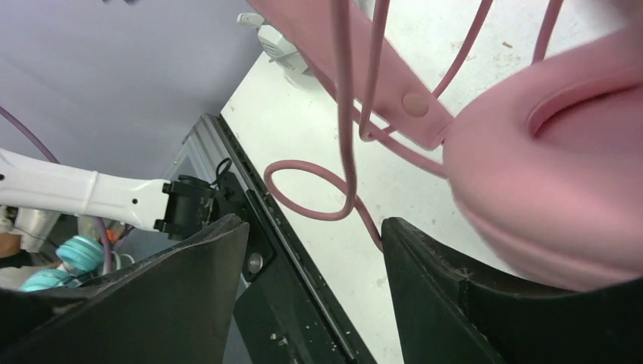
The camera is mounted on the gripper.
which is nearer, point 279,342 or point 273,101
Point 279,342

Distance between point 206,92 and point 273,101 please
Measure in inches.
Approx. 7.4 in

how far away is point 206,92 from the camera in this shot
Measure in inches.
Approx. 26.9 in

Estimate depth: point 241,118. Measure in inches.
Approx. 24.8 in

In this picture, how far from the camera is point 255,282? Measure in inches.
Approx. 19.4 in

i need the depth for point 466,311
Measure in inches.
Approx. 2.6 in

